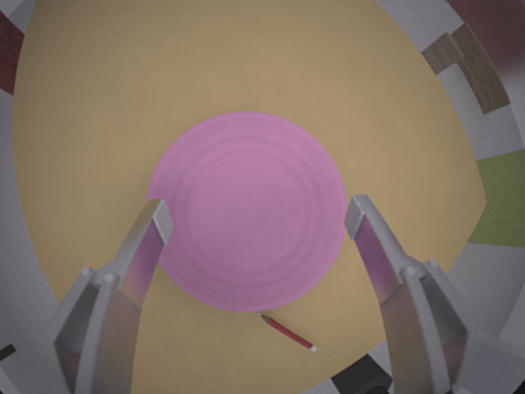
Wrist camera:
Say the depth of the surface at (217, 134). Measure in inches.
~8.0 inches
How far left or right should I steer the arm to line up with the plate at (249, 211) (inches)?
left 0.3 inches
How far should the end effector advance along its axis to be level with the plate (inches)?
~2.7 inches
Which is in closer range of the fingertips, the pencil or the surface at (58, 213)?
the pencil
